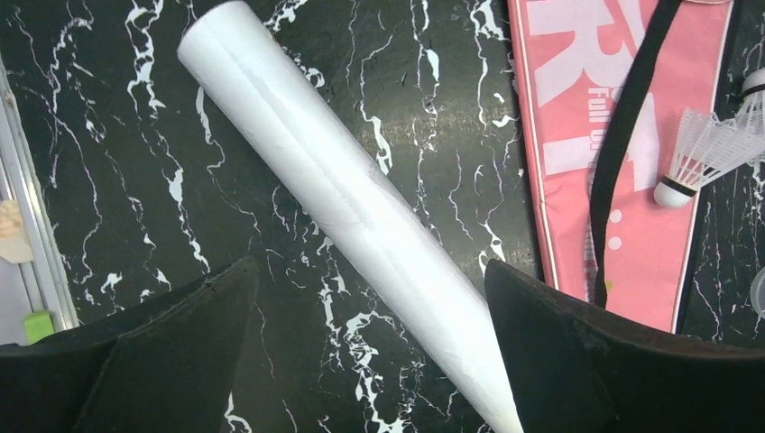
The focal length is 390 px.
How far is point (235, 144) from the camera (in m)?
0.33
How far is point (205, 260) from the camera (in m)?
0.34
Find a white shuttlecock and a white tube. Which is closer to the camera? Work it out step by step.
White shuttlecock: at (715, 146), depth ≈ 30.0 cm
White tube: at (251, 78), depth ≈ 26.5 cm
Compare the depths: 26.5 < 30.0
Answer: white tube
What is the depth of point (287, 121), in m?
0.27
